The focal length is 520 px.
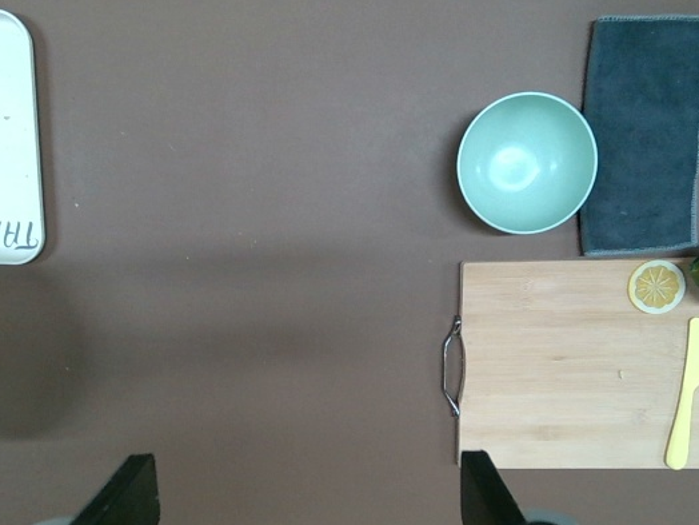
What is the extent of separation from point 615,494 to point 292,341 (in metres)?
0.406

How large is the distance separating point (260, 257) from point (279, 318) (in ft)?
0.233

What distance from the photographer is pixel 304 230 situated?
55.8 cm

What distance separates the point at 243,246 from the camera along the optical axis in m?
0.562

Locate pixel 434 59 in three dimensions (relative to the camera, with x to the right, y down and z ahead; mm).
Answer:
(87, -208, 532)

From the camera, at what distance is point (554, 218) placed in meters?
0.506

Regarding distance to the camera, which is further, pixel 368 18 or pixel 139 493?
pixel 368 18

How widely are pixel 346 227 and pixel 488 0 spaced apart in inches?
10.66

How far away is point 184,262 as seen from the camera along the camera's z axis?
565 millimetres

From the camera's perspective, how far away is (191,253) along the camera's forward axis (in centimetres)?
56.4

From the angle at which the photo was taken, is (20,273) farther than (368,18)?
Yes

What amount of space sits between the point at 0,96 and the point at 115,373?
1.064 ft

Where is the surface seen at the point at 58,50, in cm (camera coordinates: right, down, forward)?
(-30.8, -22.4, 54.1)

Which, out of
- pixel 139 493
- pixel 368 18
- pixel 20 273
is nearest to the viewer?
pixel 139 493

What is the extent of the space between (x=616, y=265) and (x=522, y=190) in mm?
130

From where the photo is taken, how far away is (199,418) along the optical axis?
588 millimetres

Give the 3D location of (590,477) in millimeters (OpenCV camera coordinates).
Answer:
(272, 243, 577)

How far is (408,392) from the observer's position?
1.892 ft

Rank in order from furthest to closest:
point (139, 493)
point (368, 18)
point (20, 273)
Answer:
point (20, 273) → point (368, 18) → point (139, 493)

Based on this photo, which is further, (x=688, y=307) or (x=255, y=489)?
(x=255, y=489)

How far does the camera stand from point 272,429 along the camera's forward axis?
1.925 feet

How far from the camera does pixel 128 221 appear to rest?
0.562 m

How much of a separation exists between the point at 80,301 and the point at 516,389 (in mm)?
495
